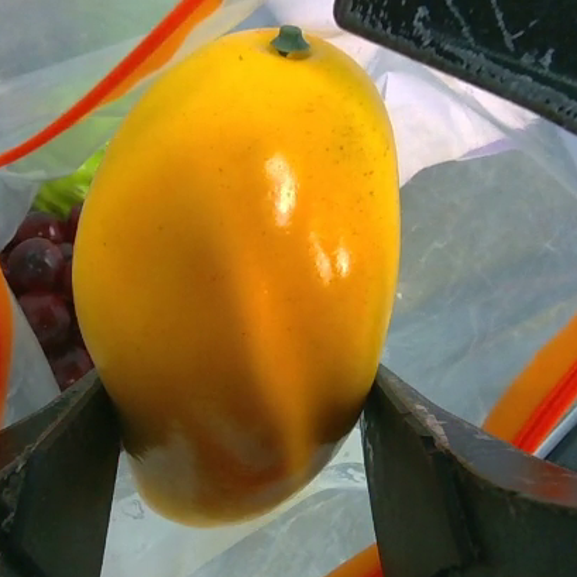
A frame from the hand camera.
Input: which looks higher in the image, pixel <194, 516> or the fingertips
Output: The fingertips.
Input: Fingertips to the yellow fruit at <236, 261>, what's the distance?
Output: Approx. 6.3cm.
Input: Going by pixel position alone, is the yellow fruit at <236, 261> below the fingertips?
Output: No.
